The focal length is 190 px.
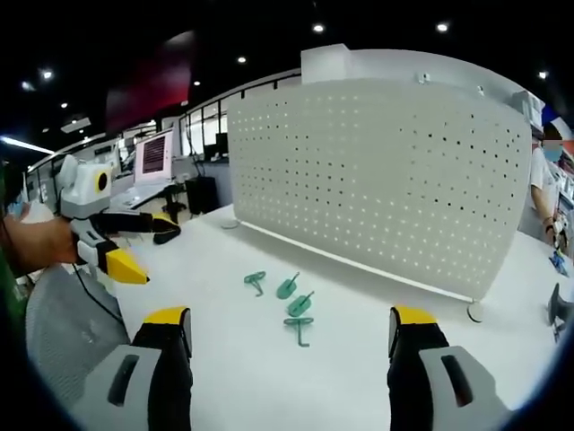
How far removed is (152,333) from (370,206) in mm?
351

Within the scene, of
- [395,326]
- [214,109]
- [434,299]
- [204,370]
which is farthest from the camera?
[214,109]

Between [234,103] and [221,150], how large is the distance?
249.3cm

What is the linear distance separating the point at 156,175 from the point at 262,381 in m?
0.870

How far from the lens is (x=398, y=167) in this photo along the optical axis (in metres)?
0.269

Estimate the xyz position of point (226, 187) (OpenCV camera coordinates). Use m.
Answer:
(-0.839, -0.464, 2.379)

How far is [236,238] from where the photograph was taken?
0.505 metres

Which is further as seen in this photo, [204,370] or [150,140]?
[150,140]

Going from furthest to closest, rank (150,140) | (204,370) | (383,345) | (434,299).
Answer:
(150,140) > (434,299) > (383,345) > (204,370)

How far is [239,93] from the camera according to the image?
151.70 inches

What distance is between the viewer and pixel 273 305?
29.8cm

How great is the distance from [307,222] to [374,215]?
0.156 meters

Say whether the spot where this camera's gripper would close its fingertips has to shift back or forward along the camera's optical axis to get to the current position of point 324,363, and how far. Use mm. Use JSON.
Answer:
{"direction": "forward", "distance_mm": 70}

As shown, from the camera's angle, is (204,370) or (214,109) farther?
(214,109)

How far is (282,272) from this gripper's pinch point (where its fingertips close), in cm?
25.6

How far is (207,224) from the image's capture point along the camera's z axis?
0.583 metres

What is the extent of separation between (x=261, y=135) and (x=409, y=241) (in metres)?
0.396

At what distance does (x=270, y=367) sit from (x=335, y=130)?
0.392 meters

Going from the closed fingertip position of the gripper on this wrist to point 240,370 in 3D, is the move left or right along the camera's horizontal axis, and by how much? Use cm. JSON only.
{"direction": "left", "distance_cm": 7.6}

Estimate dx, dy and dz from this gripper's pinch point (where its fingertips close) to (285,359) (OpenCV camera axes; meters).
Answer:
(-0.017, 0.128, 0.078)

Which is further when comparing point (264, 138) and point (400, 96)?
point (264, 138)

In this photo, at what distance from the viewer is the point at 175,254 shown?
0.424 meters

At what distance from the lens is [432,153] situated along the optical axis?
22.3cm

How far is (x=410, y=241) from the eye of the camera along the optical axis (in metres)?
0.297

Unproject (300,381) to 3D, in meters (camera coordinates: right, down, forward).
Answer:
(0.012, 0.198, 0.175)

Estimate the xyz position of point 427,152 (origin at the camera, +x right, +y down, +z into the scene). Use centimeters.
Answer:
(21.8, -11.2, 22.8)

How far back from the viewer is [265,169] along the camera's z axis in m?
0.450
